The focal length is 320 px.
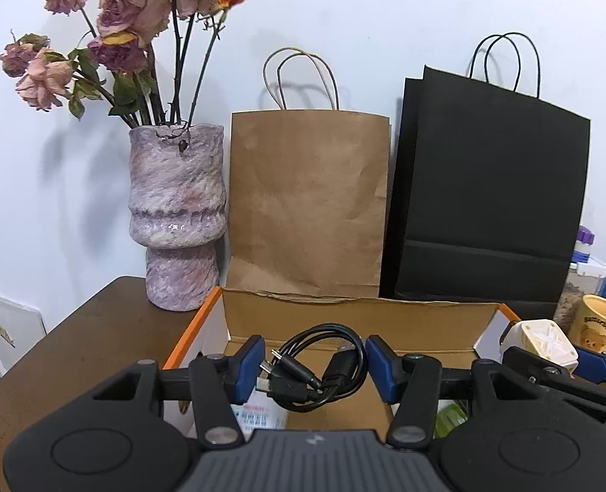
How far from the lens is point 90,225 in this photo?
510 millimetres

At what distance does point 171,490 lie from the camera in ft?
0.128

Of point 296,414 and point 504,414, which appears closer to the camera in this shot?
point 504,414

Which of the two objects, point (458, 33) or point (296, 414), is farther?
point (458, 33)

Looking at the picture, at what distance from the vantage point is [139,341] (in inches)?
13.20

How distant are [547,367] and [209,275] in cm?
39.9

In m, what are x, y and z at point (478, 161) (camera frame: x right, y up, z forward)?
(0.197, 0.099, 0.315)

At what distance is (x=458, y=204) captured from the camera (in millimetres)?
330

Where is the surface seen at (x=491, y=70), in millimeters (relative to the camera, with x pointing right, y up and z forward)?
(281, 273, 369)

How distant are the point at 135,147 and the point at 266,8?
0.905 ft

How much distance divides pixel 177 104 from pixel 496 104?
0.361m

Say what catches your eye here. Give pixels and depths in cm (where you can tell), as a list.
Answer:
- coiled black USB cable [314, 374]
- brown paper bag [310, 201]: 39.3 cm

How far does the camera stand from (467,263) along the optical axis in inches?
13.63

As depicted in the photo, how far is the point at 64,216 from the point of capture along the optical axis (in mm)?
512

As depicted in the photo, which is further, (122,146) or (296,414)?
(122,146)

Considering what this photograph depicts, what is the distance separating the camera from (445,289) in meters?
0.357

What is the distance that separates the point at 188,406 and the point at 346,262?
25.6cm

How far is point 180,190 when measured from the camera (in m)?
0.348
